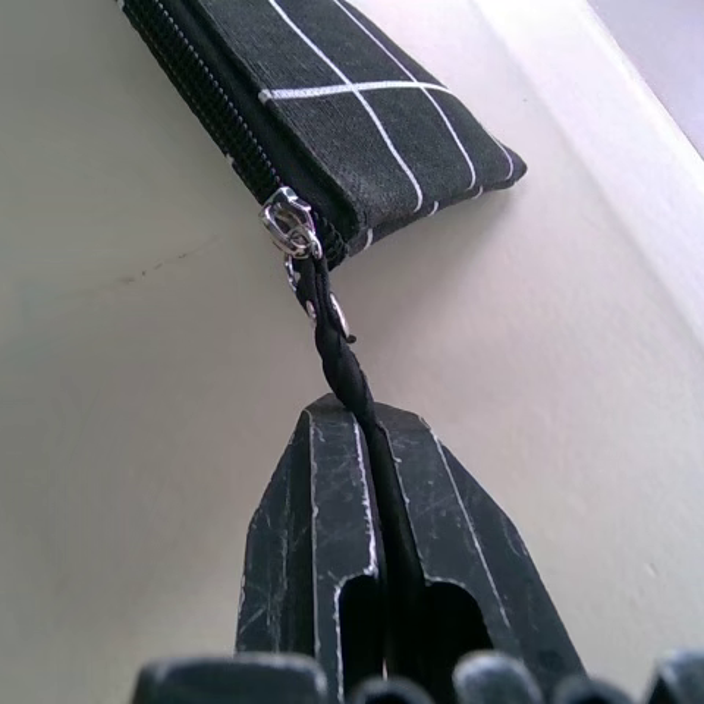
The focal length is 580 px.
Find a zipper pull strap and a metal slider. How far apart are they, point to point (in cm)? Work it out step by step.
Zipper pull strap: pixel (338, 358), depth ~ 8.9 cm
Metal slider: pixel (289, 226), depth ~ 10.0 cm
Difference in the image plane ~ 2.4 cm
Depth difference = 10.0 - 8.9 = 1.1 cm
Straight-line distance = sqrt(difference in the image plane**2 + depth difference**2) = sqrt(2.4**2 + 1.1**2) = 2.6 cm
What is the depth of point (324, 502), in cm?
6.5
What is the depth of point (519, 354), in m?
0.150
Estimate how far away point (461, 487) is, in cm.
6.9
